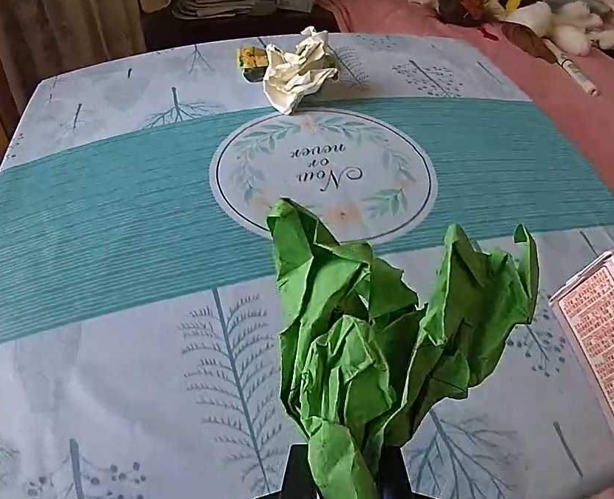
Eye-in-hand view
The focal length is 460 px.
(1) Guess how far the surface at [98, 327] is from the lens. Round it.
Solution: 12in
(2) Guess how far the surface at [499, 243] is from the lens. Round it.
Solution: 15in
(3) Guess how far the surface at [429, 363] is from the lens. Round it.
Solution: 4in
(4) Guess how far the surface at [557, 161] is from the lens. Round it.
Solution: 19in
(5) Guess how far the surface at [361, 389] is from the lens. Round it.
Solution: 4in
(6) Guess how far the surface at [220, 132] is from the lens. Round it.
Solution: 18in
